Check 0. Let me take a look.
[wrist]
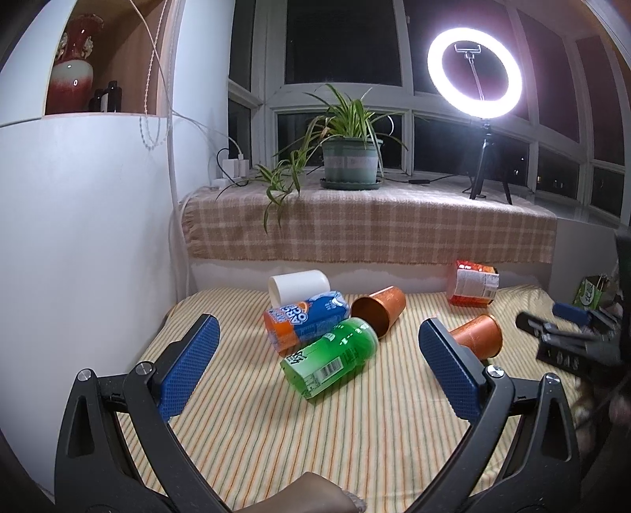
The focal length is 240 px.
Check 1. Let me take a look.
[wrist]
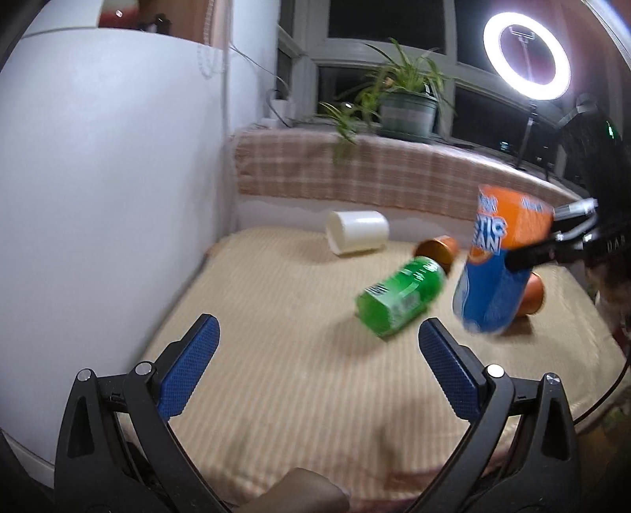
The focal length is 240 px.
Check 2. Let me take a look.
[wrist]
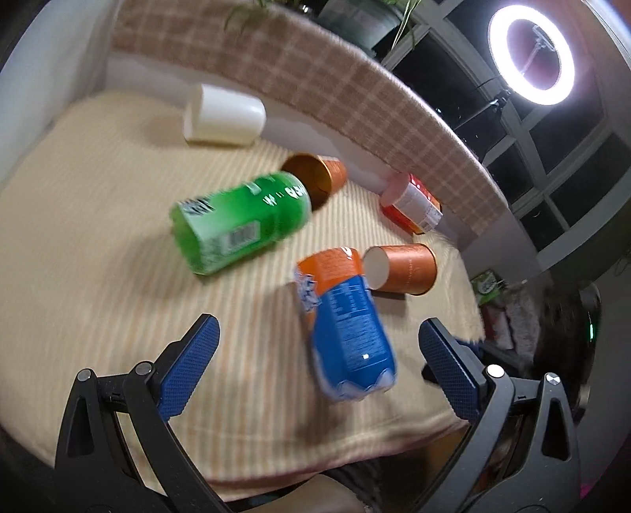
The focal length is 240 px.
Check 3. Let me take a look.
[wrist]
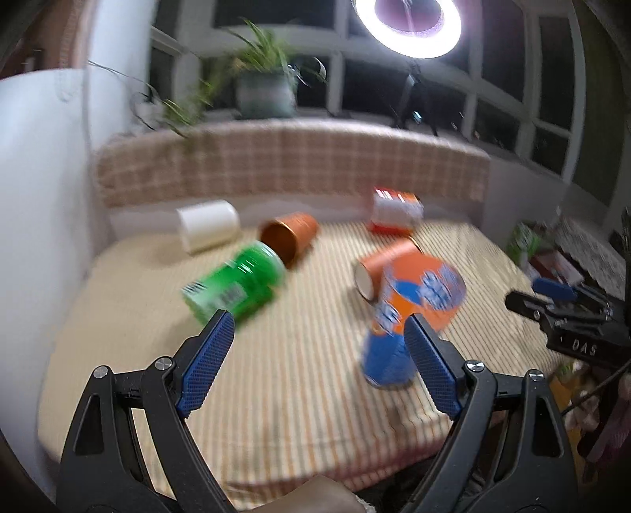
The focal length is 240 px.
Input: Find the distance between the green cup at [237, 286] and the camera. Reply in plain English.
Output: Roughly 9.8 in from the viewpoint.
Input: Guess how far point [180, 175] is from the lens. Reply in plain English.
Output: The depth is 15.4 in.
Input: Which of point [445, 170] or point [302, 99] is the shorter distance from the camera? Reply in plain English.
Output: Point [445, 170] is the nearer one.
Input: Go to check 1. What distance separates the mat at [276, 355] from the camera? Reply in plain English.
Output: Around 9.6 in.
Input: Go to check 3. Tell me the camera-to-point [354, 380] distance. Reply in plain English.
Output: The camera is 8.5 in from point [354, 380].
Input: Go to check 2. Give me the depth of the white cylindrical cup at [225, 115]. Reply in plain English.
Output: Maybe 9.3 in.
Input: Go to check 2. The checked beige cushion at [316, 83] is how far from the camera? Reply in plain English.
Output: Its depth is about 11.6 in.
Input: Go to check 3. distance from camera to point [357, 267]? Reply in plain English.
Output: That's 12.2 in.
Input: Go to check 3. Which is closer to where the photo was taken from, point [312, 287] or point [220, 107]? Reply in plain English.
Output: Point [312, 287] is closer.
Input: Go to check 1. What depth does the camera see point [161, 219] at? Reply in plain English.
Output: Close to 12.3 in.
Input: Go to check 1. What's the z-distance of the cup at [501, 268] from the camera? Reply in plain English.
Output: I'd say 5.4 in.
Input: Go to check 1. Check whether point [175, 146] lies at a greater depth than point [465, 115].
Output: No
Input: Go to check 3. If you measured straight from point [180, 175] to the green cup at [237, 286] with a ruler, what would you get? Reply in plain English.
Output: Estimated: 11.2 in.
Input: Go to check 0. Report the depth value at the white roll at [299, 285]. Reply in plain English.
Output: It's about 15.9 in away.
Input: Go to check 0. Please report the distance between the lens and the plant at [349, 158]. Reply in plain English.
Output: 19.6 in or so.
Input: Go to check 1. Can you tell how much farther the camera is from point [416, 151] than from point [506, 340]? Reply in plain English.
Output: Point [416, 151] is farther by 6.1 in.
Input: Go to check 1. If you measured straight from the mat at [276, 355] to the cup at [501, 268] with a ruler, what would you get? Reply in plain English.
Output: It's about 9.1 in.
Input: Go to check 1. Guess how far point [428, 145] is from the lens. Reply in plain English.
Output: Roughly 16.8 in.
